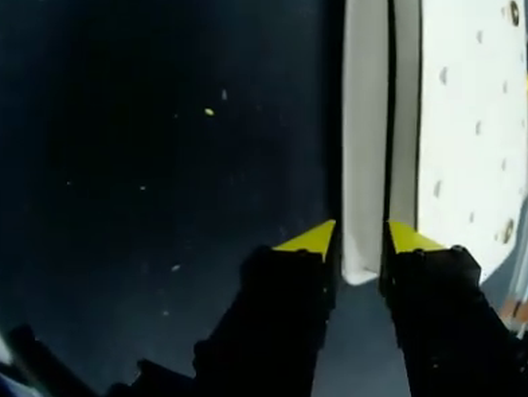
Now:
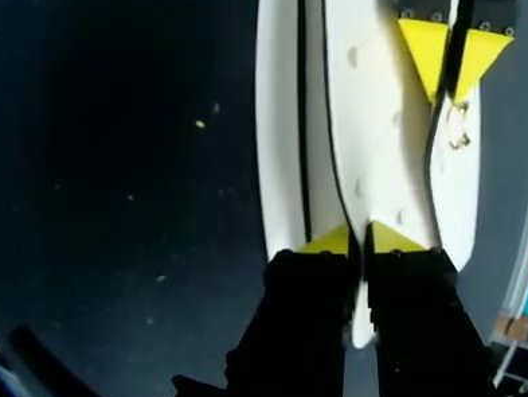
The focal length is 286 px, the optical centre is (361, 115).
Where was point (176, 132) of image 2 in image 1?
[188, 122]
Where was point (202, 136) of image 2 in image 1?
[213, 124]
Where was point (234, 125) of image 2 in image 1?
[243, 113]
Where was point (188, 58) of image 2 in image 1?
[196, 49]
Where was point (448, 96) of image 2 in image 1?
moved
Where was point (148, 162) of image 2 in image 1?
[160, 152]
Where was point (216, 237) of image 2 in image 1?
[230, 224]
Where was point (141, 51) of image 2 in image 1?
[149, 45]
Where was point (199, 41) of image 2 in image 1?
[205, 32]
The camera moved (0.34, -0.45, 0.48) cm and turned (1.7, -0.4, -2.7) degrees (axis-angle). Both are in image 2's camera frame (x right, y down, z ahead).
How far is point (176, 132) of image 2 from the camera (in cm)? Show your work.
In image 1: (188, 122)
Lens distortion: too large to triangulate
Depth by eye ≈ 10.1 cm
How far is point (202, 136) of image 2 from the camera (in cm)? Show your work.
In image 1: (213, 124)
Lens distortion: too large to triangulate
Depth by eye ≈ 10.9 cm
